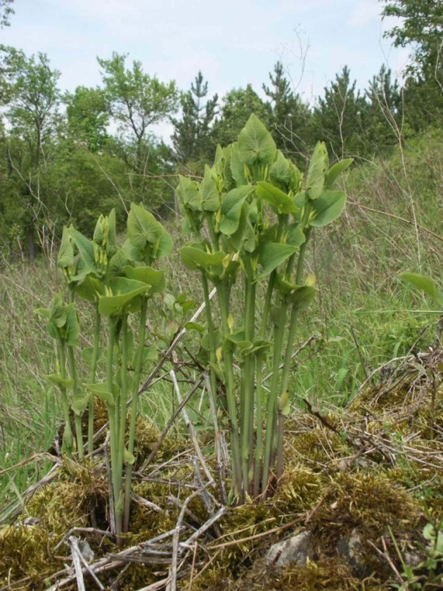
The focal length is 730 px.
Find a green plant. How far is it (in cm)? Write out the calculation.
Pixel: (268, 259)
Endpoints: (242, 499), (260, 123)
Size in pixels = √((260 - 242)² + (499 - 123)²) = 376 px
True size ≈ 47.5 cm
Depth = focal length × true size / size in pixels = 730 × 47.5 / 376 = 92.2 cm
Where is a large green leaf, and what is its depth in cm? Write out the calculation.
Pixel: (317, 171)
Endpoints: (312, 199), (322, 142)
Size in pixels = √((322 - 312)² + (199 - 142)²) = 58 px
True size ≈ 7.1 cm
Depth = focal length × true size / size in pixels = 730 × 7.1 / 58 = 89.4 cm
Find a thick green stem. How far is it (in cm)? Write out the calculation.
Pixel: (289, 357)
Endpoints: (277, 476), (307, 230)
Size in pixels = √((307 - 277)² + (476 - 230)²) = 248 px
True size ≈ 32.2 cm
Depth = focal length × true size / size in pixels = 730 × 32.2 / 248 = 94.8 cm
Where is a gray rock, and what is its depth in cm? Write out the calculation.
Pixel: (290, 551)
Endpoints: (265, 561), (309, 540)
Size in pixels = √((309 - 265)² + (561 - 540)²) = 49 px
True size ≈ 5.8 cm
Depth = focal length × true size / size in pixels = 730 × 5.8 / 49 = 86.4 cm
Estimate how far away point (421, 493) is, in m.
0.907
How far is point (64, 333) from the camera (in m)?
1.010
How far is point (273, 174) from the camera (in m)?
0.913
